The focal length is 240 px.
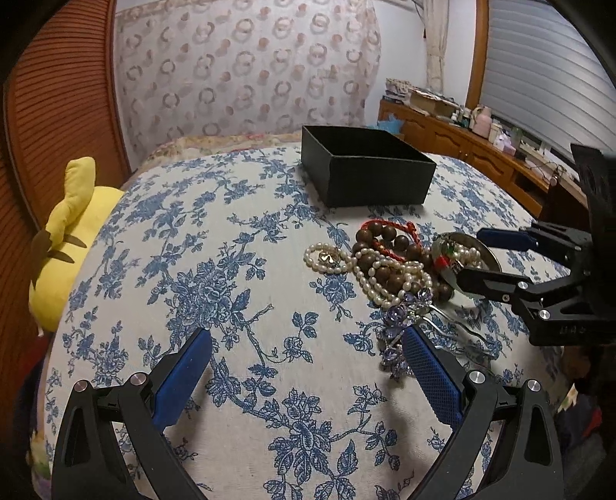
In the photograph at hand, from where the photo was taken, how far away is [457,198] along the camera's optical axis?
0.954 ft

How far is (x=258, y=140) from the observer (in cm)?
122.9

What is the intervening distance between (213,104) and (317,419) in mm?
2180

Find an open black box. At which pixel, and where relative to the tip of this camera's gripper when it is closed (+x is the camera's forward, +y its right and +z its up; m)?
[366, 177], offset (0.087, 0.058, 0.117)

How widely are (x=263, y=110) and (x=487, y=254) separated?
2118 millimetres

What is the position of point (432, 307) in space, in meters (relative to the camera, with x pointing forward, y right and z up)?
(0.157, 0.093, -0.034)

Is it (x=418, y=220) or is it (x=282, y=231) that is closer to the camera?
(x=282, y=231)

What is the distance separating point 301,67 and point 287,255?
212.6 centimetres

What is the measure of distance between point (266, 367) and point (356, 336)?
5.8 centimetres

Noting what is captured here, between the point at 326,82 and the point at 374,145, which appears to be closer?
the point at 374,145

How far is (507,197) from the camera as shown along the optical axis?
1.112 ft

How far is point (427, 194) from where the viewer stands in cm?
28.5

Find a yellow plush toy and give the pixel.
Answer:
[69, 239]

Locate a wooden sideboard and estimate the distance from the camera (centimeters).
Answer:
(462, 142), 118.3 centimeters

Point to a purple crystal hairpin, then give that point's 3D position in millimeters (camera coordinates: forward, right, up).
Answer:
(400,319), at (136, 58, -36)

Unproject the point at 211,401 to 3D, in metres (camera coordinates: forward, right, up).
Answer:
(0.106, -0.053, -0.077)

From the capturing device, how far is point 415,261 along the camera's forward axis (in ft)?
0.604

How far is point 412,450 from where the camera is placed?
89 mm

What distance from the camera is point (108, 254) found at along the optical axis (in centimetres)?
17.7

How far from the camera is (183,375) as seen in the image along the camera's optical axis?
3.00 inches

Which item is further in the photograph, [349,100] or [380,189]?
[349,100]

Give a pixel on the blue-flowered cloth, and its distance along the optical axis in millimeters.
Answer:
[231, 239], 199 millimeters
